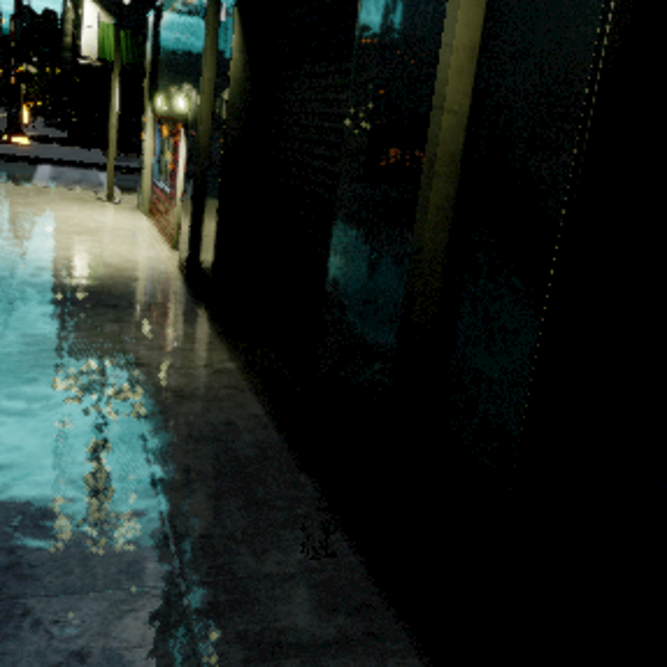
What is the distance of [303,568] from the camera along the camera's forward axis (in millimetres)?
4504

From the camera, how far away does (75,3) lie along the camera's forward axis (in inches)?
1857

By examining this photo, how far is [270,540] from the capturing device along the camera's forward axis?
4757mm

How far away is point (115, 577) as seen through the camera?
4193mm

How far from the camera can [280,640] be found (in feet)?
12.6

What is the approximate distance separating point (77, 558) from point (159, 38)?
1649cm

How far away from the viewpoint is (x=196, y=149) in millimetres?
11472

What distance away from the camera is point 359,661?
12.4 ft

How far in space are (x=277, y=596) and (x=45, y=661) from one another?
1239 millimetres

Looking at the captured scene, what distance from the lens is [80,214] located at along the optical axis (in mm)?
17361

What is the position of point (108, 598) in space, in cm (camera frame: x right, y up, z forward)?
(-120, -140, 401)

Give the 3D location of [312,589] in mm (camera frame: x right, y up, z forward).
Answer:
(-122, -1460, 4310)

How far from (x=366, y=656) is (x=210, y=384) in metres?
3.99

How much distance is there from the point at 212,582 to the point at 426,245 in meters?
2.27

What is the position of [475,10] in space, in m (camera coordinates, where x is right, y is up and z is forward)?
(0.76, 1.75, 3.96)

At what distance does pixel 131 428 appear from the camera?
614 cm

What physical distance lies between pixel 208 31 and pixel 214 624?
9398mm
